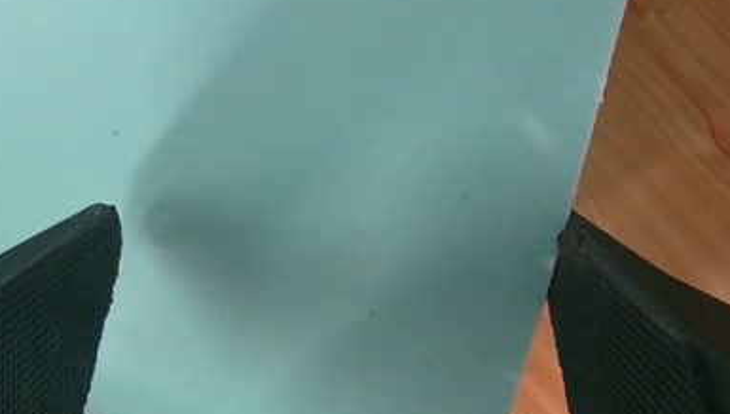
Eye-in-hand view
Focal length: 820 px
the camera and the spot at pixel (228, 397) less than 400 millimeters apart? yes
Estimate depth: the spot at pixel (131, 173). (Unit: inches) 6.0 inches
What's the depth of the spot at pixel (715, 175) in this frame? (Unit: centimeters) 31.2 centimeters
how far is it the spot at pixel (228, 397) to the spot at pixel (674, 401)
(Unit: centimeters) 9.2 centimeters
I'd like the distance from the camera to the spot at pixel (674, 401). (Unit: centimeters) 9.0 centimeters
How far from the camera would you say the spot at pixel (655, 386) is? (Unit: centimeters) 9.6 centimeters
